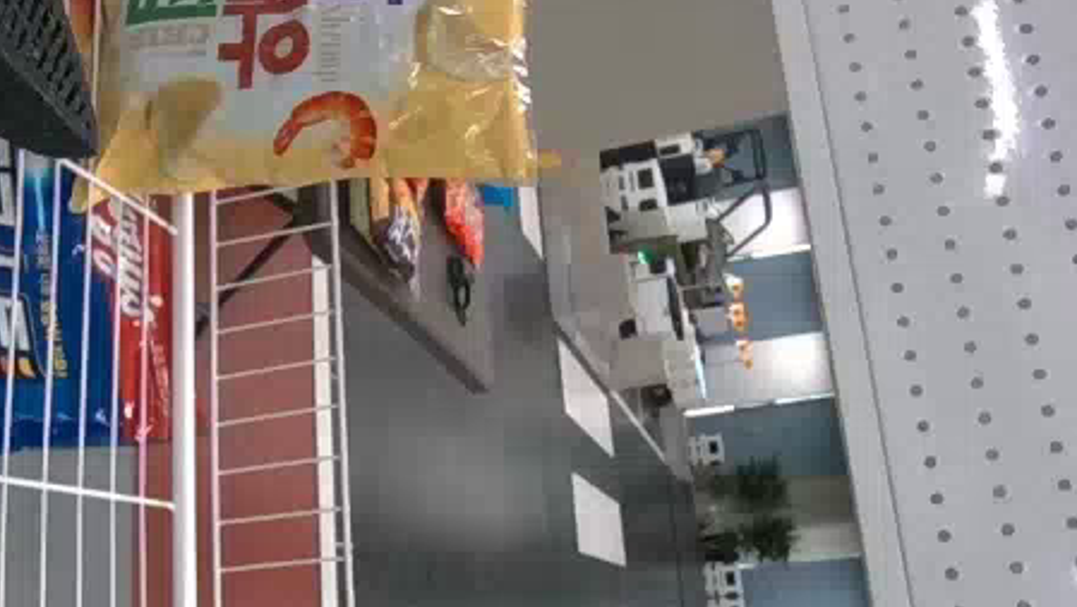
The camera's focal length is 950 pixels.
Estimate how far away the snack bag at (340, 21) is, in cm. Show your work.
Real size ≈ 21.8 cm
Edges: (101, 29), (523, 16)
Apparent size = √((523 - 101)² + (29 - 16)²) = 422 px
Distance = focal length · real size / apparent size = 950 · 21.8 / 422 = 49.1 cm
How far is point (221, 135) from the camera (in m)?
0.463
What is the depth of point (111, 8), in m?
0.493
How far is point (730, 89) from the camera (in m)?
2.241
